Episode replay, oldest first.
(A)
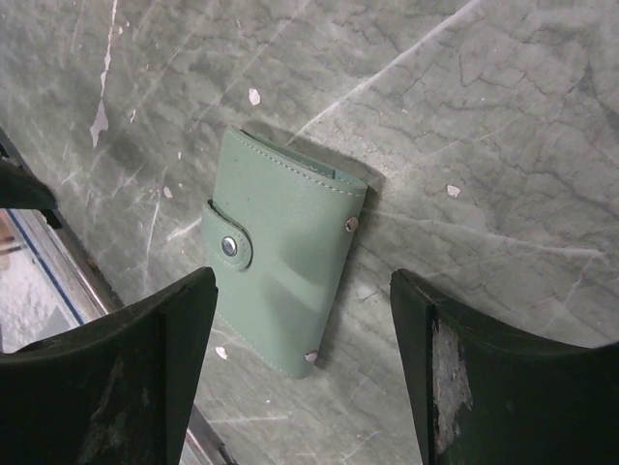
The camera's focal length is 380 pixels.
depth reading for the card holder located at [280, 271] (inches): 7
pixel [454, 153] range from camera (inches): 5
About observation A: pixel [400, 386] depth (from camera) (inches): 7
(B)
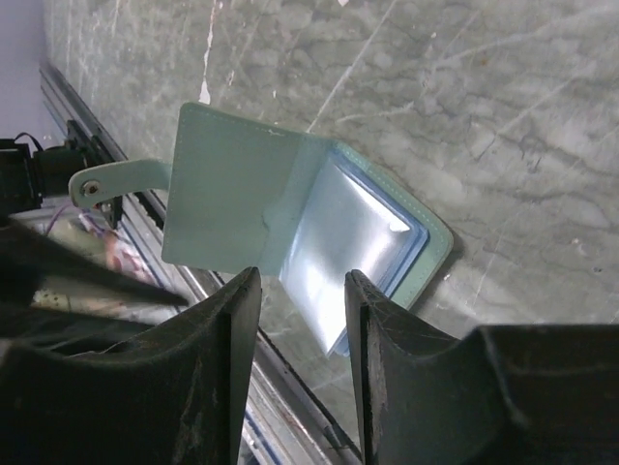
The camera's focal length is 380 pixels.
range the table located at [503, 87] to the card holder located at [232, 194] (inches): 5
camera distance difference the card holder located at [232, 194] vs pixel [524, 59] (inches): 3
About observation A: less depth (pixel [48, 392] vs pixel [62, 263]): pixel [48, 392]
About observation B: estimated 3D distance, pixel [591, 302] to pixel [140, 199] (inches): 17
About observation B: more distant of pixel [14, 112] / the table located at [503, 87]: pixel [14, 112]
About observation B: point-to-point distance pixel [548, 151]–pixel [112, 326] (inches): 7
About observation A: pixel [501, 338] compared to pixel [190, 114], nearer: pixel [501, 338]
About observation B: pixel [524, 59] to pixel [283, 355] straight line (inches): 9
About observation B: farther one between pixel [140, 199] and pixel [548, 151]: pixel [140, 199]
